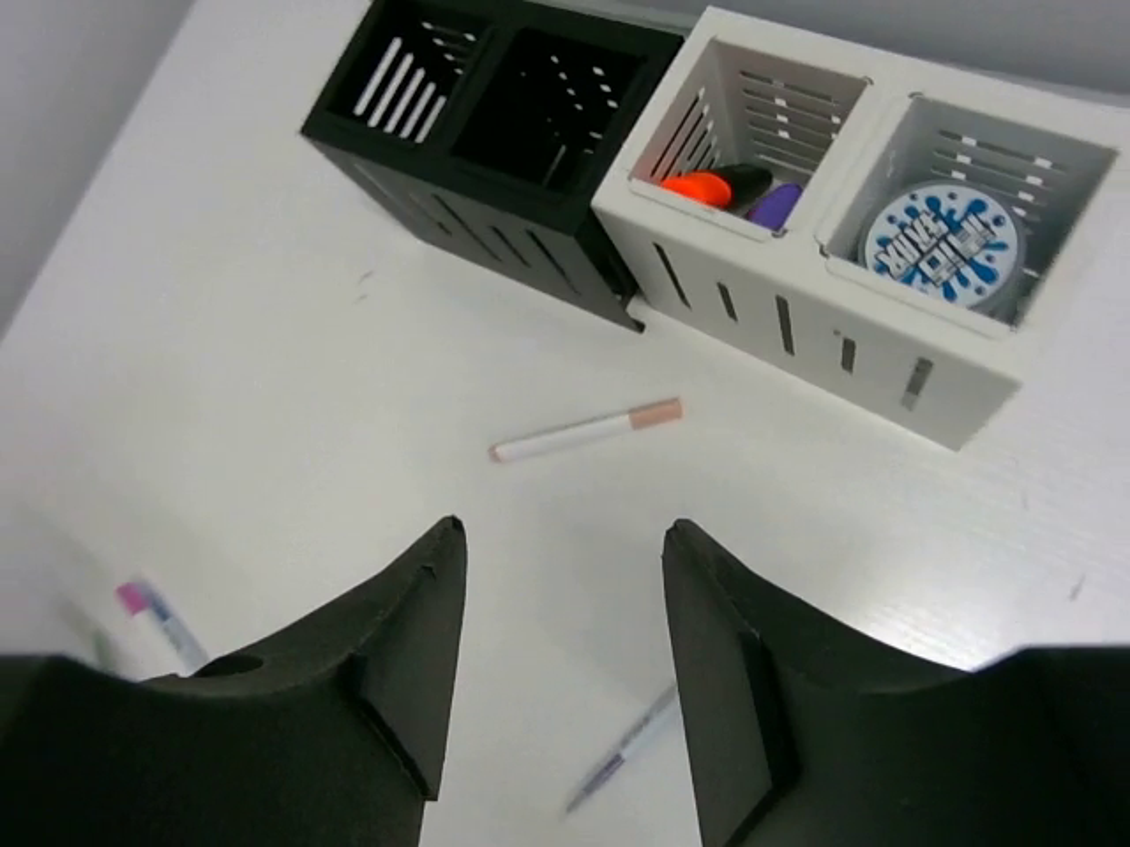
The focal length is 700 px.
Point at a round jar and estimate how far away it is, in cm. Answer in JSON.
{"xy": [936, 239], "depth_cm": 29.1}
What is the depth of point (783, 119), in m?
0.33
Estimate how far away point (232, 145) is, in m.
0.59
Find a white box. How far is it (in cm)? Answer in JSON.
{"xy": [786, 325], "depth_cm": 31.9}
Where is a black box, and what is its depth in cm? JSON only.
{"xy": [468, 196], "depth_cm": 33.6}
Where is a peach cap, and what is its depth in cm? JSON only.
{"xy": [657, 413], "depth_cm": 40.8}
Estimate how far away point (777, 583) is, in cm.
37.0
